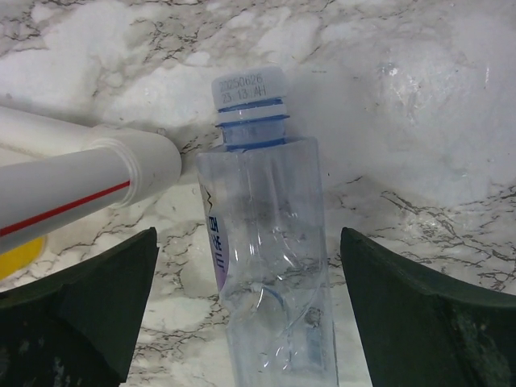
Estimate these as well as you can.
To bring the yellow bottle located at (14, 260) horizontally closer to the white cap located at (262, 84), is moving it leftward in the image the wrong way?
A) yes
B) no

A)

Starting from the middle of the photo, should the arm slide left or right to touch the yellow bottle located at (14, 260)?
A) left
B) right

A)

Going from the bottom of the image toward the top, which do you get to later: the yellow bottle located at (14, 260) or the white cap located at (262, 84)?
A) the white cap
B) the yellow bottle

A)

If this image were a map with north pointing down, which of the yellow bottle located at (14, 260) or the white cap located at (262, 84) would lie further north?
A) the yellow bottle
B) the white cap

A)

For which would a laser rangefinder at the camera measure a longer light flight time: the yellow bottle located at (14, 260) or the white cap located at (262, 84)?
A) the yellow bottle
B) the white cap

A)

